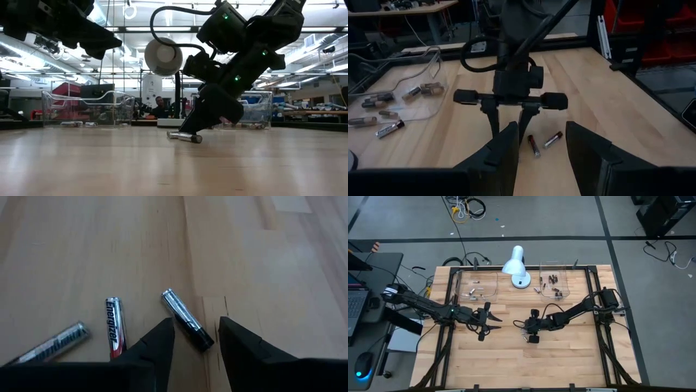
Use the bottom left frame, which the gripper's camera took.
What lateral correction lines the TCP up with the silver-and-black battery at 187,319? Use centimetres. Left: 0.4 cm
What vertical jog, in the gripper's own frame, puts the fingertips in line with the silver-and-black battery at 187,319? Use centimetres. Up: 0.7 cm
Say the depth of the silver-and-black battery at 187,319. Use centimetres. 10.3 cm
